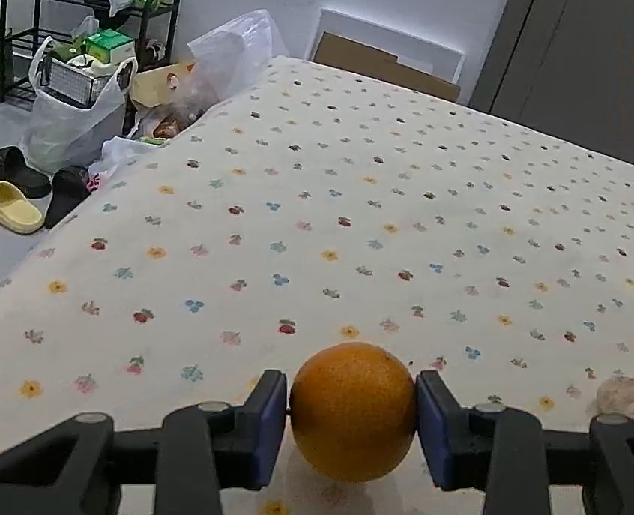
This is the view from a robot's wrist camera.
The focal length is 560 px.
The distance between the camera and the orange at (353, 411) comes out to 13 cm.
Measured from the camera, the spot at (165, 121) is 166 cm away.
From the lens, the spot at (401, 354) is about 23 cm away.
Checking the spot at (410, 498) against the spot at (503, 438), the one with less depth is the spot at (503, 438).
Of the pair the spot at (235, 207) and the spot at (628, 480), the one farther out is the spot at (235, 207).
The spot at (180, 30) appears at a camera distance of 175 cm.
